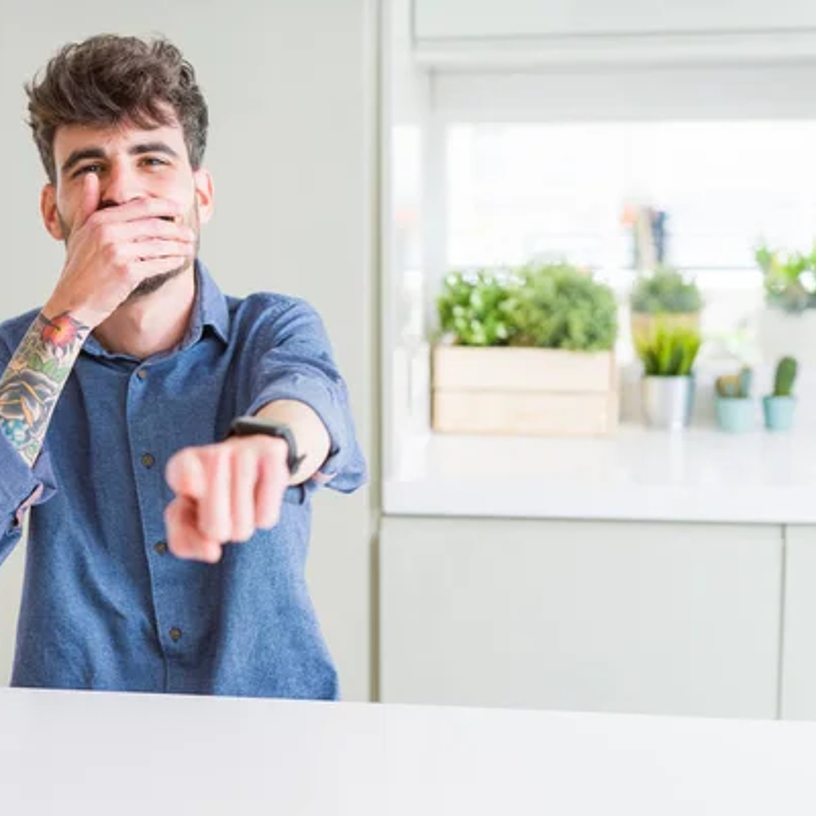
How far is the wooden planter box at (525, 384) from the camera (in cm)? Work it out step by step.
Edges: (431, 389), (619, 394)
True size: about 36.2 cm
Apparent size = sqrt((619 - 431)^2 + (394 - 389)^2) = 188 px
Focal length: about 1400 px
Distance from the camera = focal length * true size / apparent size = 1400 * 36.2 / 188 = 269.6 cm
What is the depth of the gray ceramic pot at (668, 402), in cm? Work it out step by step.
Edges: (668, 376), (668, 430)
True size: about 11.0 cm
Apparent size = 430 - 376 = 54 px
Distance from the camera = focal length * true size / apparent size = 1400 * 11.0 / 54 = 285.2 cm
